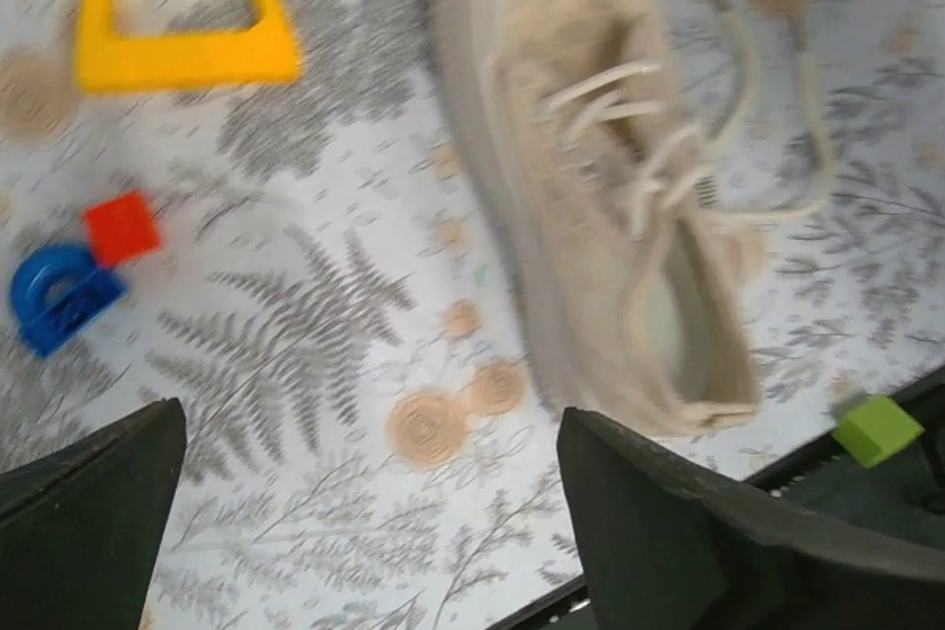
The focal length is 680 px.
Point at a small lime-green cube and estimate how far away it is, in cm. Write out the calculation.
Pixel: (876, 431)
Endpoints: (852, 455), (900, 406)
Size in the image = sqrt((900 - 852)**2 + (455 - 406)**2) = 69 px
Physical size ~ 3.5 cm
Distance from the camera = focal length * physical size / size in the image = 680 * 3.5 / 69 = 34.5 cm
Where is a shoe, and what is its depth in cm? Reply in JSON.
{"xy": [585, 149], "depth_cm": 27.0}
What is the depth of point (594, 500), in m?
0.127
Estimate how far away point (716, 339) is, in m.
0.286
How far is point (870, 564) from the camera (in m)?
0.061
